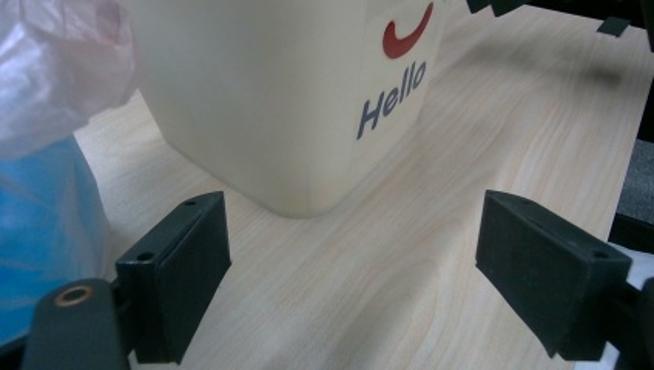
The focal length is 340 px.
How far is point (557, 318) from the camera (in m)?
0.069
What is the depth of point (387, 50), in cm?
14.1
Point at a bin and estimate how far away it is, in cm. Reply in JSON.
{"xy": [284, 80], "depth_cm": 11.7}
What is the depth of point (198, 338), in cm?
13.6
